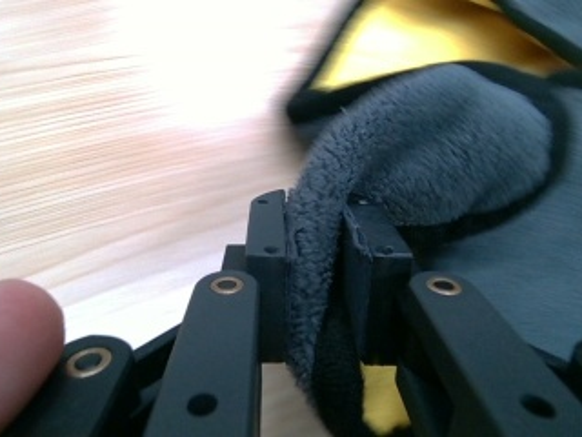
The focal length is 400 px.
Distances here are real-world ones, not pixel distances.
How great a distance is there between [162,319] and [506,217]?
0.371 feet

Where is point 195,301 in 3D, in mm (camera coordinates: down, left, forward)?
(14, 17, 67)

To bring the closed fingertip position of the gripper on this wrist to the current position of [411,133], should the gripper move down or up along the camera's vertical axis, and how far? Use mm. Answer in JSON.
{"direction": "up", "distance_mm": 29}

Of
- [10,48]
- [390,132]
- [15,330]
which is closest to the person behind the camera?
[15,330]

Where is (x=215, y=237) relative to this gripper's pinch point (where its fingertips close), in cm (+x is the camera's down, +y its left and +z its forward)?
(-0.1, 3.0, 2.4)

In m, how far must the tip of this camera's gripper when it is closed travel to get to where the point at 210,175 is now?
0.056

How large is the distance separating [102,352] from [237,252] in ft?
0.124

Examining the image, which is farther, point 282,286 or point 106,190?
point 106,190

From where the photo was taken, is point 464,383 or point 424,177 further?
point 424,177

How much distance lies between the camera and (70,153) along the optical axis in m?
0.149

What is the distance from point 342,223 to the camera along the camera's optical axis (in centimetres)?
9.5

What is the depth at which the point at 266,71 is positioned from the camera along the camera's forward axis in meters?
0.181

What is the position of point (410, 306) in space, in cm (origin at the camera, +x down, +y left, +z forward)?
(1.6, -2.1, 7.2)

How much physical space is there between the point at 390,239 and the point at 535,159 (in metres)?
0.061

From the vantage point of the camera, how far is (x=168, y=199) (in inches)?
5.66

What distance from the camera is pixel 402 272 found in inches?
3.04

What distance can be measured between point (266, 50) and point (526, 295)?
14.9cm

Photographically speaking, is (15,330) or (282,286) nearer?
(15,330)

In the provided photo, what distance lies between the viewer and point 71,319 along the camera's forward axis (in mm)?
120

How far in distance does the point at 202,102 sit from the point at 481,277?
0.125 meters

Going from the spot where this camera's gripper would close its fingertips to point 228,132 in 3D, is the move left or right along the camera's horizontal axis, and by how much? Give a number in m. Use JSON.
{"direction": "left", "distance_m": 0.030}

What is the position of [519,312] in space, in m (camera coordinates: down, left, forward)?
(0.027, -0.065, 0.116)

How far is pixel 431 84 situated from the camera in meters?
0.103

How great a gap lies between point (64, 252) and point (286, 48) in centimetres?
13.4

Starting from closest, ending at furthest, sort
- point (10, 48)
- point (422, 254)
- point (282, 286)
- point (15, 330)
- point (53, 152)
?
point (15, 330) → point (282, 286) → point (422, 254) → point (53, 152) → point (10, 48)

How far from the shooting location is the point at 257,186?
0.492ft

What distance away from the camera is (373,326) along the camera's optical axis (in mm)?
79
